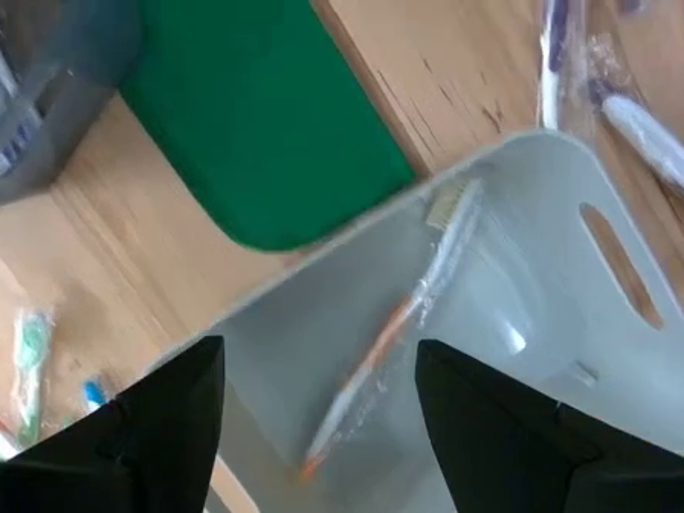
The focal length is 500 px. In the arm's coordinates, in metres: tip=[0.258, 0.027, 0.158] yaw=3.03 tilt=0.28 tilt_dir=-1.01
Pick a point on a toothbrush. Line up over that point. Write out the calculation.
Toothbrush: at (455, 208)
Going straight down, the gripper lands at: (362, 280)
Gap right in the picture ≈ 0.045 m
Gap up in the picture ≈ 0.036 m
Picture right, in the arm's axes = (cos(yaw), sin(yaw)) = (cos(3.03), sin(3.03)) = (-0.994, 0.111)
Picture up, in the arm's axes = (-sin(yaw), cos(yaw)) = (-0.111, -0.994)
Move = gap right × picture right + gap up × picture up = 0.045 × (-0.994, 0.111) + 0.036 × (-0.111, -0.994) = (-0.049, -0.031) m
New position = tip + move = (0.258, 0.027) + (-0.049, -0.031) = (0.209, -0.004) m
Length of the move = √((-0.049)² + (-0.031)²) = 0.058 m
Lined up already (within 0.02 m)? 0.058 ≥ 0.02, so no
